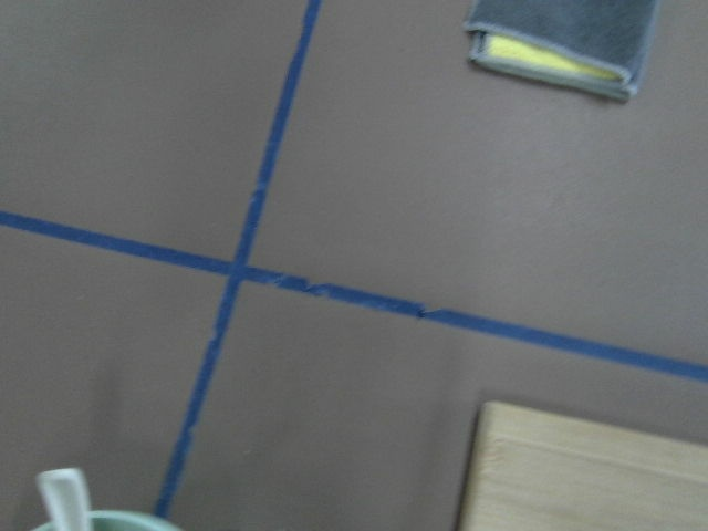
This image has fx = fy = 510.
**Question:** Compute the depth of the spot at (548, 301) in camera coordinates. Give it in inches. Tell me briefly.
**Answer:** From where the picture was taken, the spot at (548, 301) is about 13.2 inches away.

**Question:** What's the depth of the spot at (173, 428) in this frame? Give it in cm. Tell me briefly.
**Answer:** The distance from the camera to the spot at (173, 428) is 32.4 centimeters.

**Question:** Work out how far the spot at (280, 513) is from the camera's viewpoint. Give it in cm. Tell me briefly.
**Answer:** The spot at (280, 513) appears at a camera distance of 31.0 centimeters.

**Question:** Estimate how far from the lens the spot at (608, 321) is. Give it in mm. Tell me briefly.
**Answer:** The distance from the camera to the spot at (608, 321) is 330 millimeters.

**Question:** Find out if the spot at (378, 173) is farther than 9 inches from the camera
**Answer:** Yes

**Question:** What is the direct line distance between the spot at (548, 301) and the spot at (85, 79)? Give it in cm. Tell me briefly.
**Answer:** distance from the spot at (548, 301) to the spot at (85, 79) is roughly 37.1 centimeters

